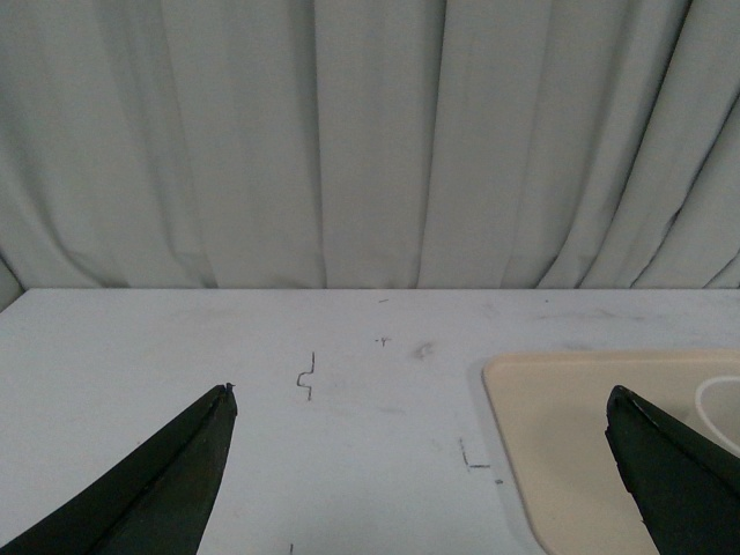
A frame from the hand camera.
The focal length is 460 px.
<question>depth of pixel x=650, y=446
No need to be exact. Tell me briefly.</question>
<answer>It's 0.08 metres away.</answer>
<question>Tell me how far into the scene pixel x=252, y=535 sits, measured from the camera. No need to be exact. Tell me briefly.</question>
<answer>Pixel x=252, y=535 sits about 0.33 metres away.</answer>
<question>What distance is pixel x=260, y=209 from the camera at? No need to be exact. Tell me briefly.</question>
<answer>Pixel x=260, y=209 sits about 0.52 metres away.</answer>
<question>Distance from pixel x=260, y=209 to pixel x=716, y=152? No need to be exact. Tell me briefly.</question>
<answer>Around 0.49 metres, point to point.</answer>
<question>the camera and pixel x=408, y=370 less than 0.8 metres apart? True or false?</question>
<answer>true</answer>
